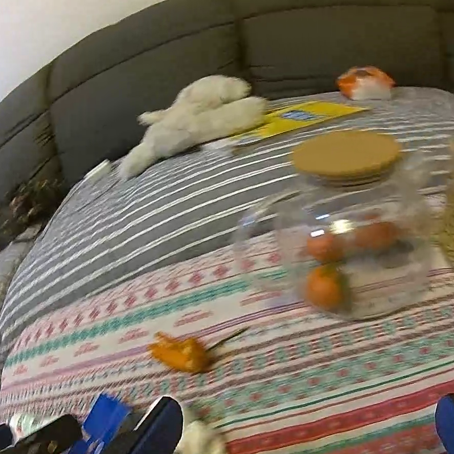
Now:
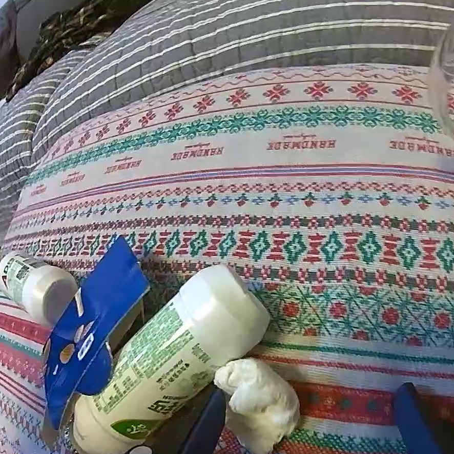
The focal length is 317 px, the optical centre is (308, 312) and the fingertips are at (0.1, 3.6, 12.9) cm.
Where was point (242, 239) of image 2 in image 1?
[173, 382]
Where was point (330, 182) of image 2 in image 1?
[213, 337]
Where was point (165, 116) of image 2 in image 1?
[106, 312]
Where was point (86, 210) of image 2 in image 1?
[68, 382]
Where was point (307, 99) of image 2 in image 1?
[191, 286]
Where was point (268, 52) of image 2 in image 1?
[162, 253]
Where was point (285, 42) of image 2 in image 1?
[171, 244]
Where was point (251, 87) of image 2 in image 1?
[157, 284]
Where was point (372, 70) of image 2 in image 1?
[225, 253]
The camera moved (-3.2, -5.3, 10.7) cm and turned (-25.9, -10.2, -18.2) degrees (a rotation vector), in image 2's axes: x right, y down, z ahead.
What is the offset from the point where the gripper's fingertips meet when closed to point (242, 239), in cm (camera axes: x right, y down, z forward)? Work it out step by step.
Match in image 1: (173, 382)
Lens distortion: too large to triangulate
Depth ~ 15.4 cm
Right of the camera ~ -3.3 cm
Down from the camera ~ -3.7 cm
From the fingertips = (right, down, depth) - fingertips = (-3.3, -3.7, 15.4) - (0.1, 3.6, 12.9) = (-3.4, -7.3, 2.5) cm
Is that point where the fingertips would close? no
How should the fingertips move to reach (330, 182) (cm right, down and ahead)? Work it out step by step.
Match in image 1: (213, 337)
Lens distortion: too large to triangulate
Depth ~ 15.4 cm
Right of the camera ~ 1.1 cm
Down from the camera ~ -6.8 cm
From the fingertips = (right, down, depth) - fingertips = (1.1, -6.8, 15.4) - (0.1, 3.6, 12.9) = (1.0, -10.4, 2.5) cm
Is that point where the fingertips would close? no
